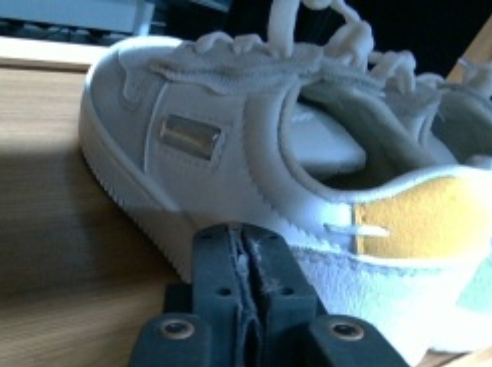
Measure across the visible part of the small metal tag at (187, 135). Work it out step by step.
Physical size ~ 1.5 cm
Edge pixels: (162, 127), (213, 144)
Size in pixels = sqrt((213 - 162)**2 + (144 - 127)**2) = 54 px
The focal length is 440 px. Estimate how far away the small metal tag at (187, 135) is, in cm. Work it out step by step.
Depth = focal length * physical size / size in pixels = 440 * 1.5 / 54 = 12.2 cm
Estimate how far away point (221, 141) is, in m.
0.119
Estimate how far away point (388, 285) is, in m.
0.102
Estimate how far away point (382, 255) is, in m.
0.103
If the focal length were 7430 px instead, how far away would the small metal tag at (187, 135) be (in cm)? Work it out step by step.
Depth = focal length * physical size / size in pixels = 7430 * 1.5 / 54 = 206.4 cm
